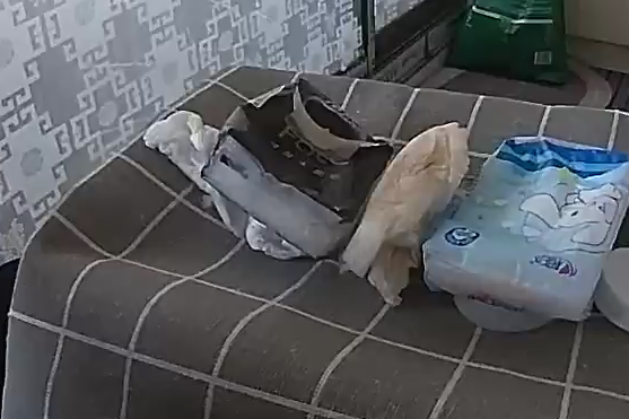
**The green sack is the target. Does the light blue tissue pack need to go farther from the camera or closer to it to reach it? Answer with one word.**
farther

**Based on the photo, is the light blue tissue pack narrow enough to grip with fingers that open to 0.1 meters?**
yes

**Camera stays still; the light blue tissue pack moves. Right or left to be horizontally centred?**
left

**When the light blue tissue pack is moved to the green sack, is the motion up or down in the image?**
up

